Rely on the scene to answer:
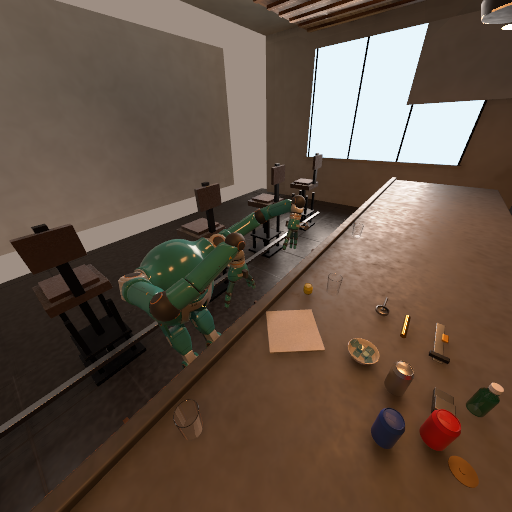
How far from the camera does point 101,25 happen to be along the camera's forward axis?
11.927 ft

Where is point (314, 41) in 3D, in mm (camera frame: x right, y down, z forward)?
(1124, -4121, 4147)

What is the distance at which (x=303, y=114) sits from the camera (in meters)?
4.826

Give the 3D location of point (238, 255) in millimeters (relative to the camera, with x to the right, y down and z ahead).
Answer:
(-60, -2, 737)

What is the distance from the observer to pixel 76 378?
1480mm

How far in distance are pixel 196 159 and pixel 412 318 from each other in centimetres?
607.7

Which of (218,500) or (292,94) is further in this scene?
(292,94)

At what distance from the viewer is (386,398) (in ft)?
2.318

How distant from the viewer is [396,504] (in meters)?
0.512

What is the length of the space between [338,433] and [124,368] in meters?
1.831

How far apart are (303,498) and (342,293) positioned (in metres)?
0.807

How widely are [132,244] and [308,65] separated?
490.2cm

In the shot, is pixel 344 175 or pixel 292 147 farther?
pixel 292 147

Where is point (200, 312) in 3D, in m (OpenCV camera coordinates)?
(-0.363, 0.370, 1.413)

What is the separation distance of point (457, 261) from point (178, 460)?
5.740 feet

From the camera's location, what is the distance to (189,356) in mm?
1325

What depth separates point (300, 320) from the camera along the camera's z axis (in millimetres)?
983

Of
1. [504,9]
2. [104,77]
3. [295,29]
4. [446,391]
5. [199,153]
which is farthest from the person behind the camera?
[199,153]

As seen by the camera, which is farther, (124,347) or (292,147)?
(292,147)

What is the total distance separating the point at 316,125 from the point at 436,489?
550.7 cm

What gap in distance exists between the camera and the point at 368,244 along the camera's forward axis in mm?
1580

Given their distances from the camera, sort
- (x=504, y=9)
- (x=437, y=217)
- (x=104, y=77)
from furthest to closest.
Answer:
(x=104, y=77)
(x=437, y=217)
(x=504, y=9)

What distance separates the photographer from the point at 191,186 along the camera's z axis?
5939mm
